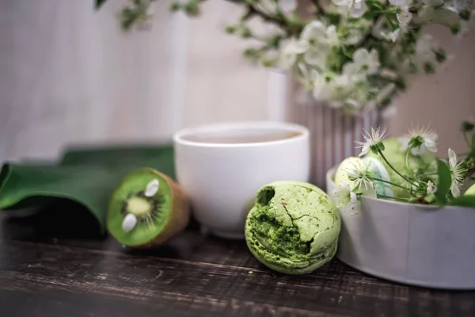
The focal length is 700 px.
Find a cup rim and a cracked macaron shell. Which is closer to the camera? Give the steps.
Cup rim: at (238, 126), depth ≈ 47.9 cm
Cracked macaron shell: at (293, 227), depth ≈ 37.4 cm
Comparison: 37.4 < 47.9
Closer: cracked macaron shell
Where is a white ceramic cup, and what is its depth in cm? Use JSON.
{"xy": [237, 167], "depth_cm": 41.0}
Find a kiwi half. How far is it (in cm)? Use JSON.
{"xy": [147, 209], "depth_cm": 41.8}
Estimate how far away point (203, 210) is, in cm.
42.9
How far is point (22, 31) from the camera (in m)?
0.63
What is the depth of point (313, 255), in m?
0.37
